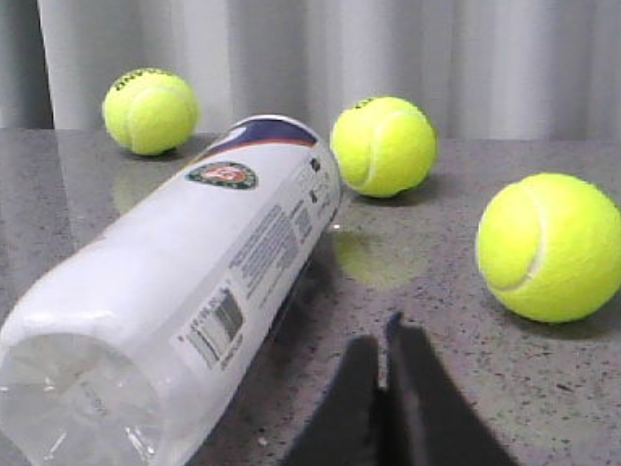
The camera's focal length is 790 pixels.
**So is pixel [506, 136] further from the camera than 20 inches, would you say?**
Yep

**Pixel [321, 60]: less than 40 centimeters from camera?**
Nope

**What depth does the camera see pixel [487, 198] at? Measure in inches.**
It's roughly 20 inches from the lens.

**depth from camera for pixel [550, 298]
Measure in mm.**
I'd say 333 millimeters.

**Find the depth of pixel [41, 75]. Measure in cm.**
I'd estimate 73 centimeters.

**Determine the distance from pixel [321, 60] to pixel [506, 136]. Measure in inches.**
Estimated: 7 inches.

